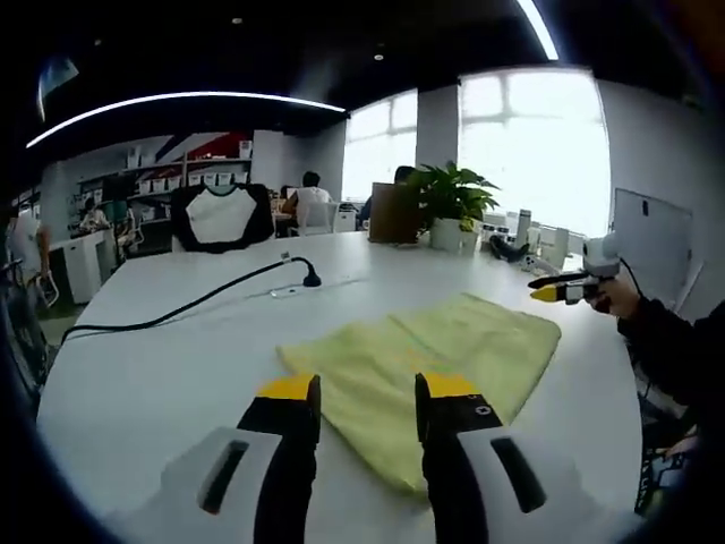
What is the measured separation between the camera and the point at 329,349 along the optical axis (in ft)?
0.86

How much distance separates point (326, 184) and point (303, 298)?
468.5 cm

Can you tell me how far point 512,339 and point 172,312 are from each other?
0.51 m

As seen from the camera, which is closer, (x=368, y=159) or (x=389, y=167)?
(x=389, y=167)

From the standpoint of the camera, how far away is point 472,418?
6.8cm

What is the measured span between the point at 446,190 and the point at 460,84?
2.53m

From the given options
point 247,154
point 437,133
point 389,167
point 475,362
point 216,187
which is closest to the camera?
point 475,362

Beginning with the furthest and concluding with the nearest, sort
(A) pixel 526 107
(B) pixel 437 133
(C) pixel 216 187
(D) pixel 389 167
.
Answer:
(D) pixel 389 167 → (B) pixel 437 133 → (A) pixel 526 107 → (C) pixel 216 187

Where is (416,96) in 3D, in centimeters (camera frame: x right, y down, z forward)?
(64.3, -244.6, 269.7)

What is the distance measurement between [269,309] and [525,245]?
33.81 inches

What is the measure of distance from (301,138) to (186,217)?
201.21 inches

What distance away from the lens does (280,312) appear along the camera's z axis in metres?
0.35

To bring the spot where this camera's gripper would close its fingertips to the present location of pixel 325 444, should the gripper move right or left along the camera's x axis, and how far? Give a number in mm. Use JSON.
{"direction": "left", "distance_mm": 32}

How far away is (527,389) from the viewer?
0.19 metres

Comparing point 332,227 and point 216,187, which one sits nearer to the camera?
point 216,187

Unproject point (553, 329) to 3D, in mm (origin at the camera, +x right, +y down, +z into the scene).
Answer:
(297, 98, 295)

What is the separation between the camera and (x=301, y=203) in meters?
2.65

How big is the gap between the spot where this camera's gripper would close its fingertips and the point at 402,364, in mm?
128

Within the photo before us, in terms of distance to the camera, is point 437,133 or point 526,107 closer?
point 526,107

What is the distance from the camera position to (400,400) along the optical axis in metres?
0.18

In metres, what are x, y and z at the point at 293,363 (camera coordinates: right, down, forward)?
(-0.084, 0.102, 0.236)

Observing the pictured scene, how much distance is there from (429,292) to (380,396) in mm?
310

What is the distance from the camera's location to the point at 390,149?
3290 mm

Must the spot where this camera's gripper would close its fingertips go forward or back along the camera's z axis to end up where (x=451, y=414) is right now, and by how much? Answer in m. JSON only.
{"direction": "back", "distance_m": 0.052}

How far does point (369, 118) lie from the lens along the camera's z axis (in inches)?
137.97

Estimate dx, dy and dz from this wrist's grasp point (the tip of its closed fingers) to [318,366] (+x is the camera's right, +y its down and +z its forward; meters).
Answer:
(-0.052, 0.051, 0.107)

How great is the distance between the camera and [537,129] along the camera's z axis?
1665mm
